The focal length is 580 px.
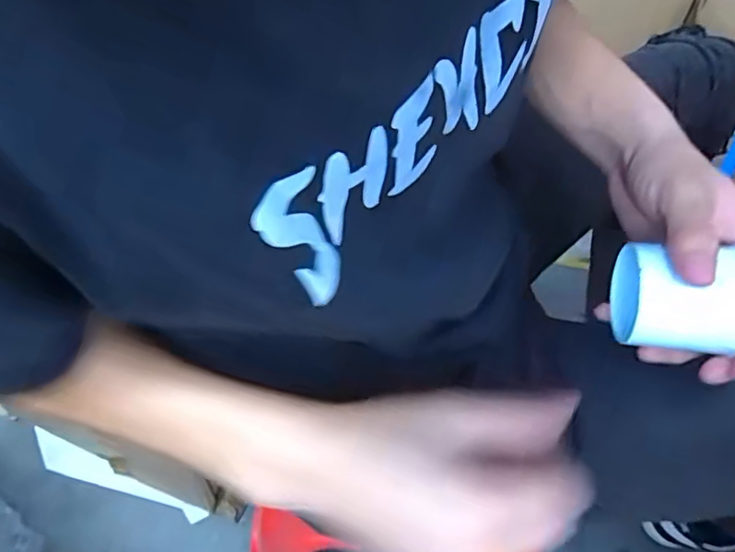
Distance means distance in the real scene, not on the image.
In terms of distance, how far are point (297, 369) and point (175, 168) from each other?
0.15 meters

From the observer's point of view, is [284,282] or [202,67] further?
[284,282]

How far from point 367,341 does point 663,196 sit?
16.7 centimetres

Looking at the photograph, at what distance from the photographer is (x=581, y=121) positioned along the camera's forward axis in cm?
37.8

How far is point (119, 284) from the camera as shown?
0.18 metres

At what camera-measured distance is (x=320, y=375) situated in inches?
11.58

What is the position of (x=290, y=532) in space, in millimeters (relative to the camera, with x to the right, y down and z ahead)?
(-76, 250, 571)

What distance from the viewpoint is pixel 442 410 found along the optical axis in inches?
10.69

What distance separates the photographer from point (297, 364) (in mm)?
293

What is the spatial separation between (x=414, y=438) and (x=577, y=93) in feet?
0.82

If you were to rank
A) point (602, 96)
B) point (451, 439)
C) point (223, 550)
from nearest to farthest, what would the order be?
point (451, 439) < point (602, 96) < point (223, 550)

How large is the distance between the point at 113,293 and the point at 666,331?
264mm

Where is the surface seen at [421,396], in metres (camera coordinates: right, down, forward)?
(0.025, 0.057, 0.277)

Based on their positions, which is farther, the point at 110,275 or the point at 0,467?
the point at 0,467

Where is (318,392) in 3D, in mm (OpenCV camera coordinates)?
(-25, 58, 293)

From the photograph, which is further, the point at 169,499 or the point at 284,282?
the point at 169,499

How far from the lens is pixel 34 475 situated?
3.018 ft

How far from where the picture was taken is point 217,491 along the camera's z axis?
89.0 cm

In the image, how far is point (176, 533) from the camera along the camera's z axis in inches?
34.97

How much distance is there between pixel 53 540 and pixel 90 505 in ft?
0.22

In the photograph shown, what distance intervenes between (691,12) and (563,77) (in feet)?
4.94

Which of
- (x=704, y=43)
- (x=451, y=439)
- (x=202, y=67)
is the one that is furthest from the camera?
(x=704, y=43)

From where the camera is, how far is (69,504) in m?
0.90
